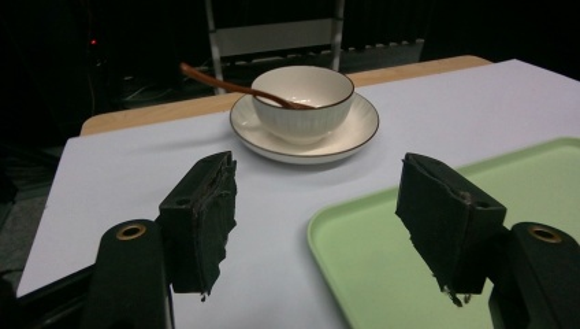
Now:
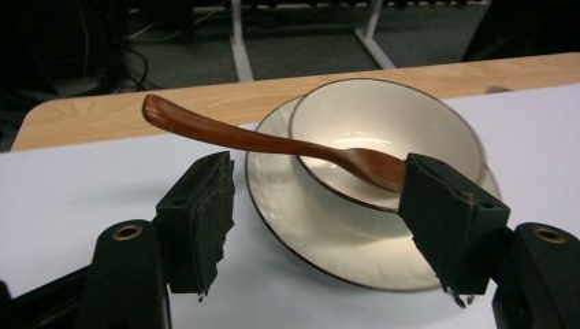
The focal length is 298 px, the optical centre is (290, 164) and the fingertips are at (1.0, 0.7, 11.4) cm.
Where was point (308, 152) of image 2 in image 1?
[261, 94]
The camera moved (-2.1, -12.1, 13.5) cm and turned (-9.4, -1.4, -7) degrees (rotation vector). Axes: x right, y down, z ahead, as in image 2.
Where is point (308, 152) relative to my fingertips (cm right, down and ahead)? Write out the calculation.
Same point in image 1: (261, 94)
Lens distortion: small
Corrected for the turn = (261, 94) rotated by (9.4, 1.4, 7) degrees = (279, 37)
Parallax in y = 37 - 152 = -115 px
Pixels from centre = 37 - 164 = -127 px
Depth = (focal length × move down - pixels from centre × move ahead) / parallax = (298 × (-12.1) - (-127) × 13.5) / (-115) = (-3605.8 - (-1714.5)) / (-115) = -1891.3 / (-115) = 16.4 cm
Right of the camera = (x - centre x) × depth / focal length = (308 - 290) × 16.4 / 298 = 1.0 cm
Down from the camera = (y - centre y) × depth / focal length = (152 - 164) × 16.4 / 298 = -0.7 cm
Offset = (right, down, depth) - fingertips = (1.0, -0.7, 16.4) - (1.0, 0.7, 11.4) = (0.0, -1.4, 5.0) cm
Between the fingers? no
